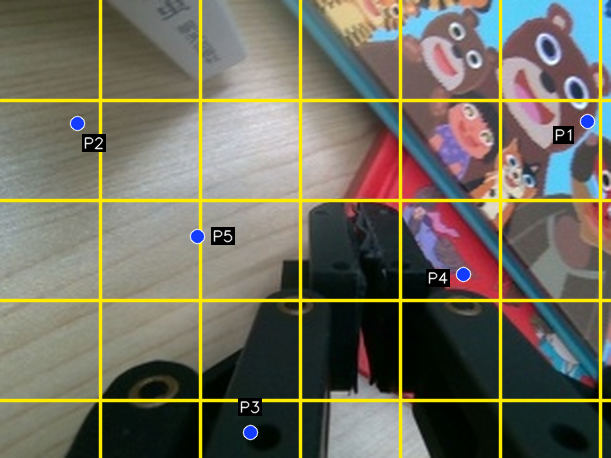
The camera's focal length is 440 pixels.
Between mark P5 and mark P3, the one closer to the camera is mark P3.
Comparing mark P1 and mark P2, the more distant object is mark P1.
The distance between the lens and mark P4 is 13.2 centimeters.
